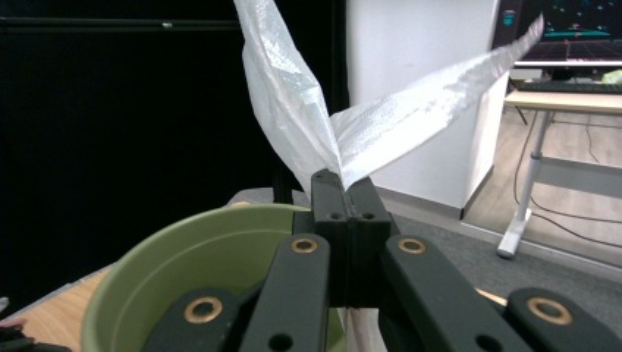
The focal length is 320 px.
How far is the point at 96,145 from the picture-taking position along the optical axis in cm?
101.0

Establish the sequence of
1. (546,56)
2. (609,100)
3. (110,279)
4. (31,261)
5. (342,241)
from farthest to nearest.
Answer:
(546,56)
(609,100)
(31,261)
(110,279)
(342,241)

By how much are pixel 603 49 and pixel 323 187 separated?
1.766 meters

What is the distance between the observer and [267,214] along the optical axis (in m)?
0.347

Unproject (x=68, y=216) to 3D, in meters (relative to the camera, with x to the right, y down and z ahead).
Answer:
(-0.757, 0.128, 0.990)

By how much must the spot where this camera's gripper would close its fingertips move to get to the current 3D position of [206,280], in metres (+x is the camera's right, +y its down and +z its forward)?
(-0.121, 0.107, 0.230)

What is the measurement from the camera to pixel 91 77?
96.6 centimetres

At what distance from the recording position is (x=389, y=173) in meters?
1.944

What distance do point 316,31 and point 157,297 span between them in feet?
4.489

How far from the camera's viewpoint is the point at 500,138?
9.893ft

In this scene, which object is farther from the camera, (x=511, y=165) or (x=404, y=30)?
(x=511, y=165)

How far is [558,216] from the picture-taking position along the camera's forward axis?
1.774m

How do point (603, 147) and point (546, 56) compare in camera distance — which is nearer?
point (546, 56)

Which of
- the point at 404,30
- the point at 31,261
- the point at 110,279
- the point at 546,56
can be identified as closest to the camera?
the point at 110,279

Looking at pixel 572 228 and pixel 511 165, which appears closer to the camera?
pixel 572 228

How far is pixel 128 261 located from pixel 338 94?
145.1cm

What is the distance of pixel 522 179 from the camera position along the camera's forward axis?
2189mm

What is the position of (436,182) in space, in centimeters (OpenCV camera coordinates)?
(71.2, 4.0, 179.9)

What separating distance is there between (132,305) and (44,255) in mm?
971

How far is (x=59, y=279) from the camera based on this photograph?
1013 mm

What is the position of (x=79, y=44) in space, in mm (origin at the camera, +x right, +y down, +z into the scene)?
(-673, -383, 925)

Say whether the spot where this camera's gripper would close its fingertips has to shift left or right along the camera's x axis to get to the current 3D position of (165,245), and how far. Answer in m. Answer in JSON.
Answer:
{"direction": "left", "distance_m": 0.150}

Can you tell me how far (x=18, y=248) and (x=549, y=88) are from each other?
79.00 inches

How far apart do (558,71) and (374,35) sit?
86.3 cm

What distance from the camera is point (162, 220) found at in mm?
1226

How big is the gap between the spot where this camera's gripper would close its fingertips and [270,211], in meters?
0.241

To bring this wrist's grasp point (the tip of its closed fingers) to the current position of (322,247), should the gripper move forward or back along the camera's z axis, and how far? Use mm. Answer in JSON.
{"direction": "back", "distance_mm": 43}
